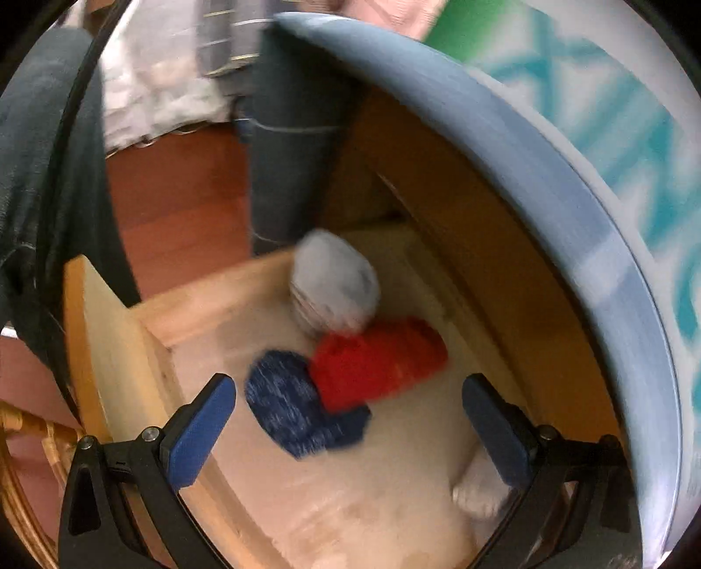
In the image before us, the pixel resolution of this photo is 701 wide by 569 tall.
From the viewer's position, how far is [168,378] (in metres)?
0.165

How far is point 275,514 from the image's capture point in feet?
0.541

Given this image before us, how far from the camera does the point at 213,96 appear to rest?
23.41 inches

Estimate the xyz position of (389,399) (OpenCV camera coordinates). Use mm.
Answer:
(38, 97, 243)

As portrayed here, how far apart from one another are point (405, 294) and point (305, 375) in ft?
0.497

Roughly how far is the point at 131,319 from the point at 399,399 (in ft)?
0.779

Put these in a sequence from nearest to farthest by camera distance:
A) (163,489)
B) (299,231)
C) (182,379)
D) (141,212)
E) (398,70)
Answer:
(163,489)
(398,70)
(182,379)
(299,231)
(141,212)

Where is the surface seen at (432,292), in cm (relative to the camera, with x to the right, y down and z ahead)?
(9.7, -0.6, 30.6)

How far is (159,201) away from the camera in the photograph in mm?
568

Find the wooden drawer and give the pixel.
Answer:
[114,350]

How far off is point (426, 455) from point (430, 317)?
151 millimetres

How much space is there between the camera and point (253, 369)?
0.194 metres

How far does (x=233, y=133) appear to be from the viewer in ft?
2.534

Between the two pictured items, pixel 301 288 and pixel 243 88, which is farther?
pixel 243 88

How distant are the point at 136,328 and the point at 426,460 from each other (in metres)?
0.274

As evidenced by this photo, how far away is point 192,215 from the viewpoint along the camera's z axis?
22.82 inches

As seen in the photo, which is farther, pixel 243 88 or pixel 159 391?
pixel 243 88

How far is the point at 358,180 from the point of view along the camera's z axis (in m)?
0.184
